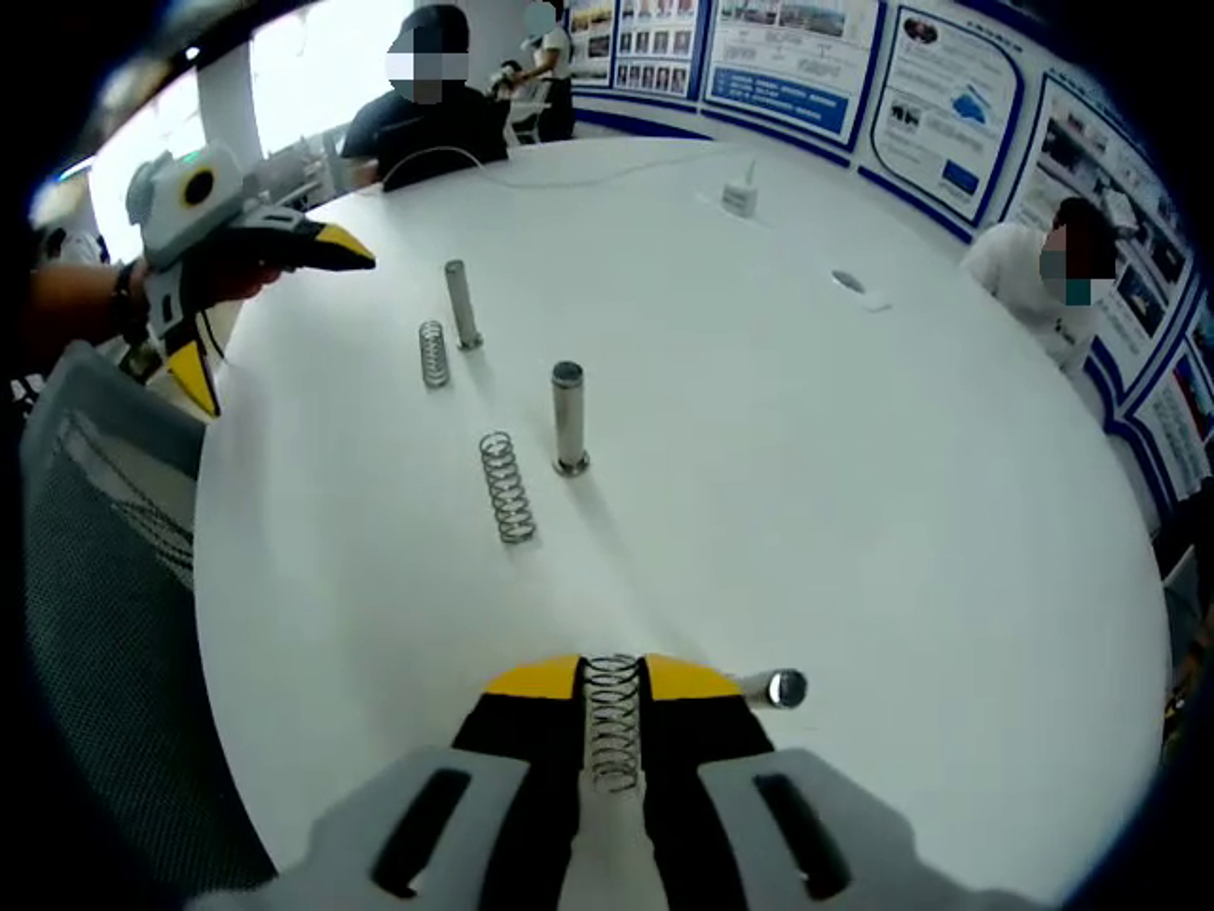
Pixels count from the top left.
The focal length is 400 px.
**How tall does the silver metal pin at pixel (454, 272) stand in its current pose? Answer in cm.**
6

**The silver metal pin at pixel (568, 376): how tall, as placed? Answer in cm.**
6

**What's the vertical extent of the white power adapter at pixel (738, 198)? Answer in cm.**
4

